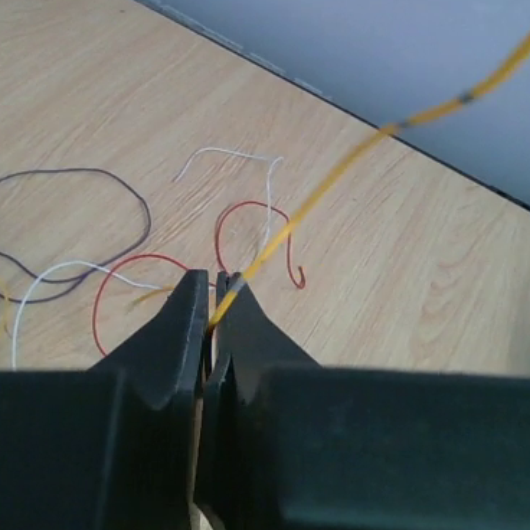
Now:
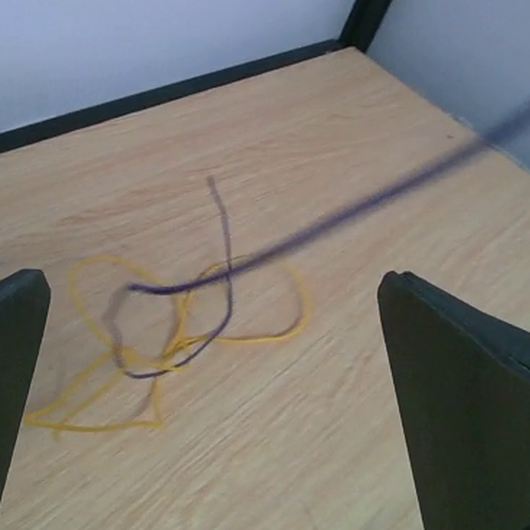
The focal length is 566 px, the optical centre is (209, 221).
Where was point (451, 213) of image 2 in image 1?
[113, 69]
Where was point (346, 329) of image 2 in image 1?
[14, 162]
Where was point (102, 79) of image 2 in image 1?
out of view
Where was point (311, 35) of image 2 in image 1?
out of view
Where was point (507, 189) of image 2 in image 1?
[166, 43]
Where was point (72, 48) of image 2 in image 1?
out of view
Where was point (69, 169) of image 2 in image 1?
out of view
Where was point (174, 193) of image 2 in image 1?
out of view
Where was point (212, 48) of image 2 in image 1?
out of view
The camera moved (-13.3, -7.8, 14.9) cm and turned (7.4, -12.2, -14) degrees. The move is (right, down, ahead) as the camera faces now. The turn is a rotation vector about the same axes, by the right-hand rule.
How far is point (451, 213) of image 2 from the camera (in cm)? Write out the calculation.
In image 1: (113, 69)
Lens distortion: small
Corrected for the turn = (113, 69) rotated by (-7.4, 12.2, 14) degrees = (264, 142)
Disparity in x = 264 - 451 = -187 px
Pixels from centre = 264 - 209 = 55 px
Depth = (focal length × move right - pixels from centre × move ahead) / disparity = (566 × (-13.3) - 55 × 14.9) / (-187) = (-7527.8 - 819.5) / (-187) = -8347.3 / (-187) = 44.6 cm
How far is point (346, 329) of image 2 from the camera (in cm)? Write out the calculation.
In image 1: (14, 162)
Lens distortion: small
Corrected for the turn = (14, 162) rotated by (-7.4, 12.2, 14) degrees = (152, 207)
Disparity in x = 152 - 346 = -194 px
Pixels from centre = 152 - 209 = -57 px
Depth = (focal length × move right - pixels from centre × move ahead) / disparity = (566 × (-13.3) - (-57) × 14.9) / (-194) = (-7527.8 - (-849.3)) / (-194) = -6678.5 / (-194) = 34.4 cm
